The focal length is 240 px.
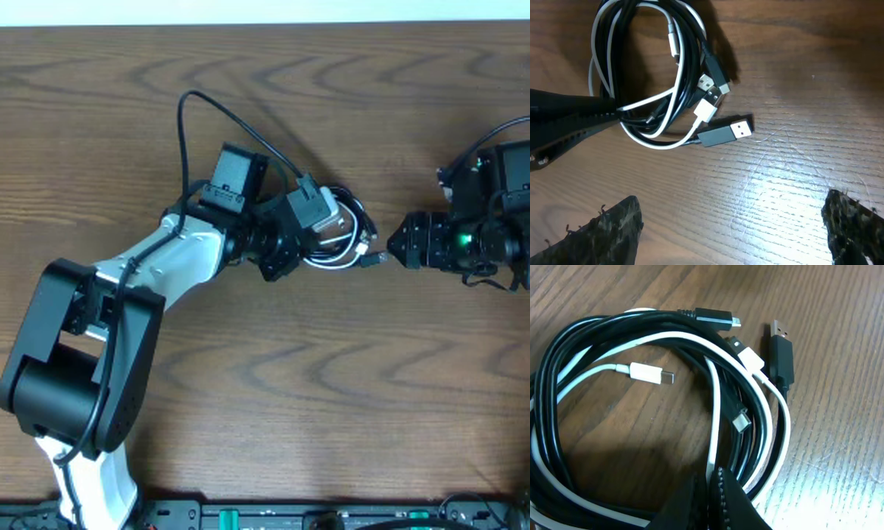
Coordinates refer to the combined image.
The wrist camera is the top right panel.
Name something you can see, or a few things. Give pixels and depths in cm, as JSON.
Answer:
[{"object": "loose plugs", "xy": [725, 132], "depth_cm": 17.2}]

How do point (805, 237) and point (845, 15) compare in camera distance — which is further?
point (805, 237)

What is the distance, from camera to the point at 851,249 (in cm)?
7.8

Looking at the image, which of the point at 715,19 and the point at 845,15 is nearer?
the point at 845,15

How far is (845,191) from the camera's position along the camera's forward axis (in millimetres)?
143

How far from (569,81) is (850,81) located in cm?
27.5

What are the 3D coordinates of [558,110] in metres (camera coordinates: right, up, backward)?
(-0.098, 0.015, -0.167)

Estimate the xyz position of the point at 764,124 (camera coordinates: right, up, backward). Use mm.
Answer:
(41, 5, -164)

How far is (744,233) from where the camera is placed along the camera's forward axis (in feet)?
0.614

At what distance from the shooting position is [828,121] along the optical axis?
142mm

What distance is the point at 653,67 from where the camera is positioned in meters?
0.208

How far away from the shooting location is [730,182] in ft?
0.612

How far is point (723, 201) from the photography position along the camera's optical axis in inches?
7.60

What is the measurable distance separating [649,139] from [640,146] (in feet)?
0.091

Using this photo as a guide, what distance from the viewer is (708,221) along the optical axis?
0.671 ft

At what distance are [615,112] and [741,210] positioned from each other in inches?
4.97

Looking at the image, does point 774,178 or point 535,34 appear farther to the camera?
point 535,34

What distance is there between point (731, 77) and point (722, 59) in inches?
0.56
